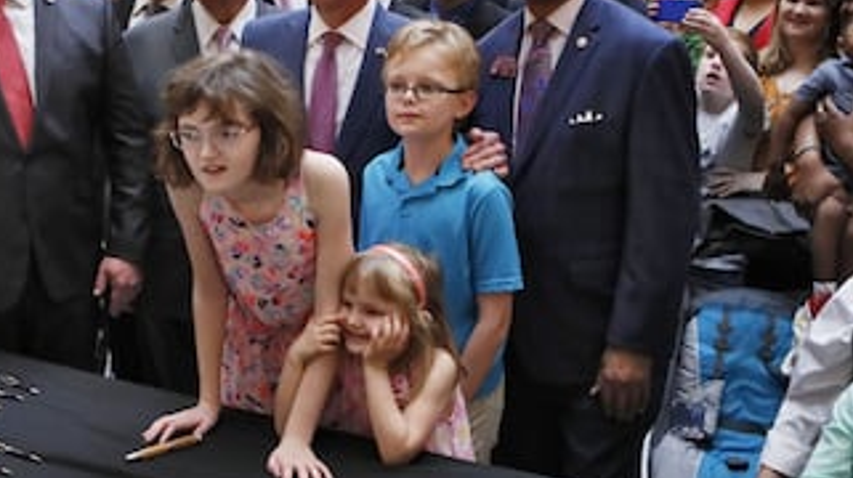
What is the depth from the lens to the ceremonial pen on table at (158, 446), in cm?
197.3
